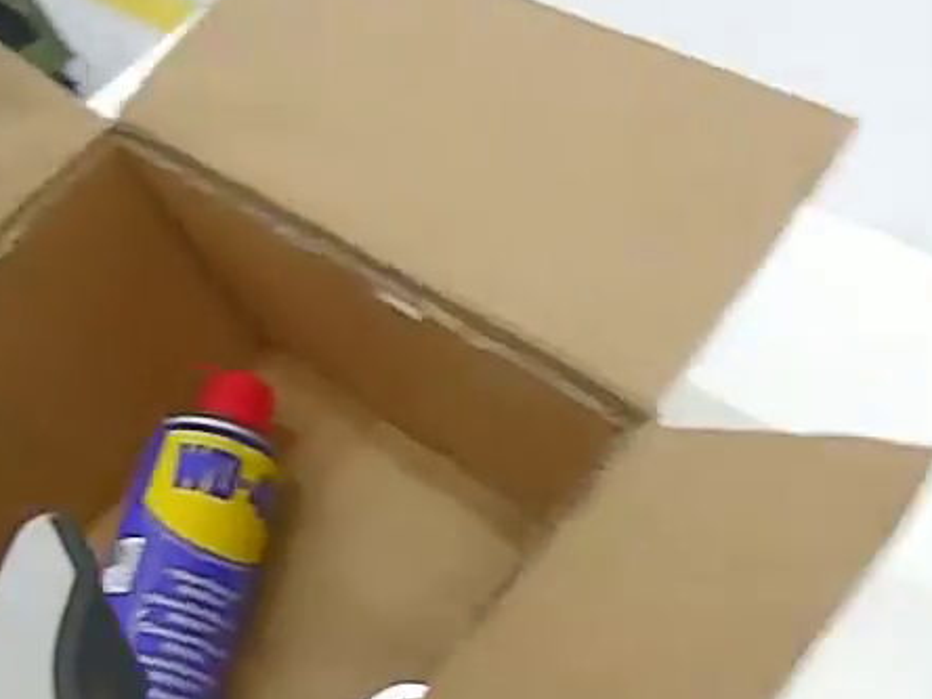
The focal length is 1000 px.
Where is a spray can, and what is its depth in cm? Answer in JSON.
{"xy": [204, 500], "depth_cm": 44.2}
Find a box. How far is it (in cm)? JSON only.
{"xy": [464, 215], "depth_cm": 35.1}
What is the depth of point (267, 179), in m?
0.388
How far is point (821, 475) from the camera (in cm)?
21.5
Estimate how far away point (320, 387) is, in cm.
54.1
